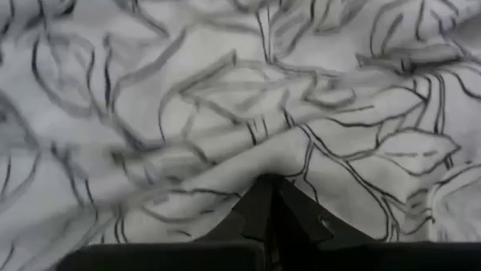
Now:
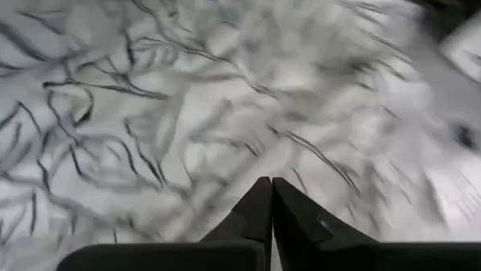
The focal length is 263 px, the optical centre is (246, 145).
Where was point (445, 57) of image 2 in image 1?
out of view
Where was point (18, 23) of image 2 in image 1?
out of view
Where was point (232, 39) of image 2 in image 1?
out of view
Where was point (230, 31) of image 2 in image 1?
out of view
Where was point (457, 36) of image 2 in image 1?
out of view
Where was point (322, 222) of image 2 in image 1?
on the gripper
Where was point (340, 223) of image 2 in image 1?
on the gripper
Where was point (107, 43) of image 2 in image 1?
out of view
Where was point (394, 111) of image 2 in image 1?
out of view
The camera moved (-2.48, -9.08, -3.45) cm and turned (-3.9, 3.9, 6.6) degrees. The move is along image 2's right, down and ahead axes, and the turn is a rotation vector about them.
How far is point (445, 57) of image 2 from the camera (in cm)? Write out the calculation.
In image 1: out of view, so can't triangulate
Depth ≈ 17.9 cm
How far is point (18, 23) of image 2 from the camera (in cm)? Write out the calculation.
In image 1: out of view, so can't triangulate
Depth ≈ 15.6 cm
